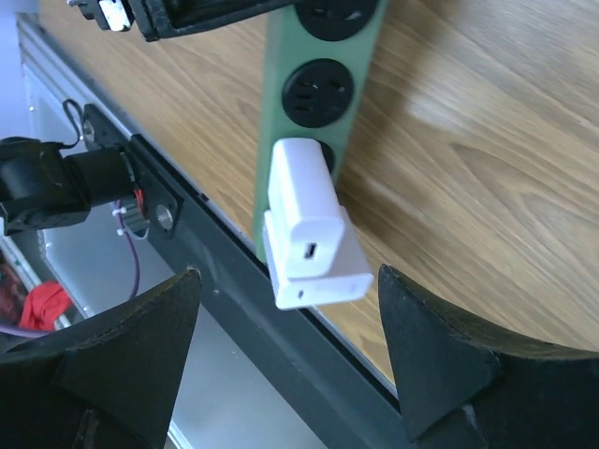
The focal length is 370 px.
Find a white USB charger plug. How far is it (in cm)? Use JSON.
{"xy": [316, 262], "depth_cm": 17.8}
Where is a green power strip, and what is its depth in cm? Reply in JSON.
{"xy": [292, 46], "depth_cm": 15.6}
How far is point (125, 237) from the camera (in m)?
0.529
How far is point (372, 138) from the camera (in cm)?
23.4
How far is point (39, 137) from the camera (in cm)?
62.3
